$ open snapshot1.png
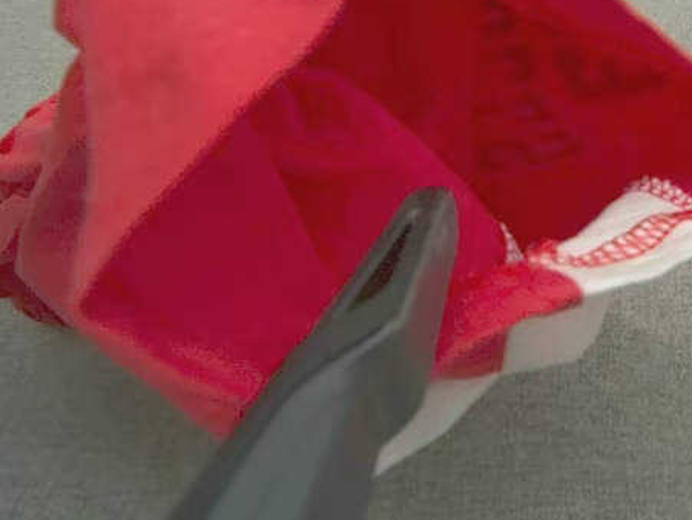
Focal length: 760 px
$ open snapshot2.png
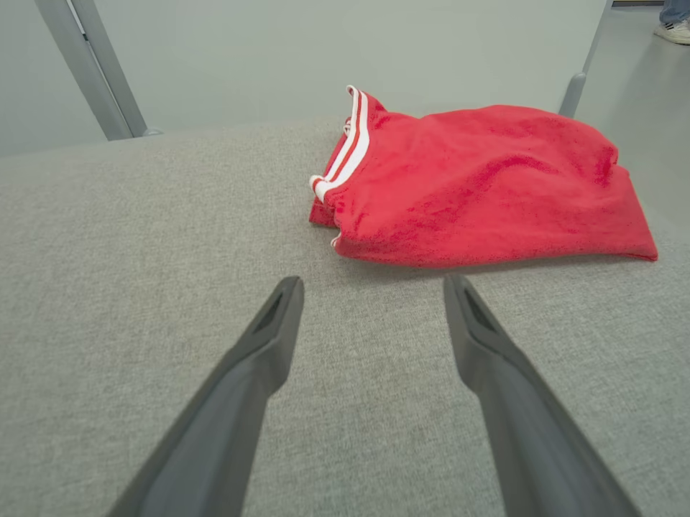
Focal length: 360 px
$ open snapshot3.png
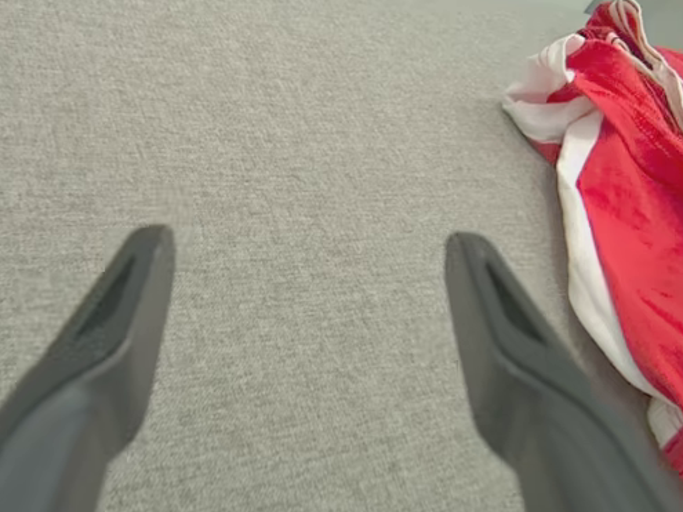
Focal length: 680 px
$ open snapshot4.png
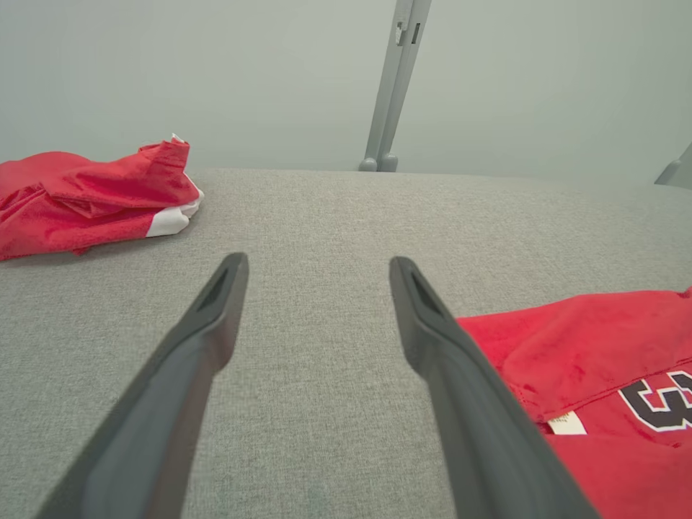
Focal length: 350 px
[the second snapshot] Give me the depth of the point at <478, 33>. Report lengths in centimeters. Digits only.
64.9

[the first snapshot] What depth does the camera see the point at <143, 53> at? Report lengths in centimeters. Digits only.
10.4

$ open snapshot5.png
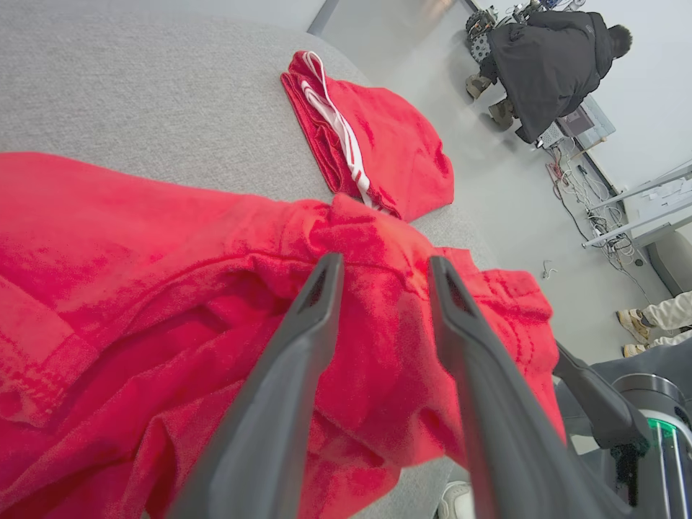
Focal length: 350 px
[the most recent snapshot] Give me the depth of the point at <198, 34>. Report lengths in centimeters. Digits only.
28.0

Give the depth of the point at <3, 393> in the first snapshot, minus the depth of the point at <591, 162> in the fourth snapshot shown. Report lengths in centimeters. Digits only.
-69.7

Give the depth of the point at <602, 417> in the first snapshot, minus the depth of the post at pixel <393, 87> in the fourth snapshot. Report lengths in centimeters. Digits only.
-46.7

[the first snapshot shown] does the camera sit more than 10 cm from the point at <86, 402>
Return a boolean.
true

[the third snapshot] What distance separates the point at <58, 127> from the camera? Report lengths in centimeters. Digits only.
20.7

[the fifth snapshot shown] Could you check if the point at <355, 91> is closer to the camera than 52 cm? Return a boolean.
true

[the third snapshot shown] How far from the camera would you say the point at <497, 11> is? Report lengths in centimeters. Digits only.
48.0

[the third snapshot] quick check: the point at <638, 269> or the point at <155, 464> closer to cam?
point at <155, 464>

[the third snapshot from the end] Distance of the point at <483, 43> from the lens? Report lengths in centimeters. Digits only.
42.0

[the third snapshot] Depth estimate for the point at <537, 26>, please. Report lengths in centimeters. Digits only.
49.4

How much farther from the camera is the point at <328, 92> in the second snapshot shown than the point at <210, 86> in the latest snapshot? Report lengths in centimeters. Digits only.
39.7

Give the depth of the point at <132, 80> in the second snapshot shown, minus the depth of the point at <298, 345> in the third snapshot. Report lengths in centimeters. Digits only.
37.4

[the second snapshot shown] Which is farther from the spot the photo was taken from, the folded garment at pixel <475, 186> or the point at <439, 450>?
folded garment at pixel <475, 186>

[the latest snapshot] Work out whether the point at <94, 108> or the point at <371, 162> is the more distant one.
point at <371, 162>

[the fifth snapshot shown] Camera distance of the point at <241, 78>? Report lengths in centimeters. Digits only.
29.1

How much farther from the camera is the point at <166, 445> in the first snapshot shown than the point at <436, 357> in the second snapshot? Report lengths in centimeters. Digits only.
7.3

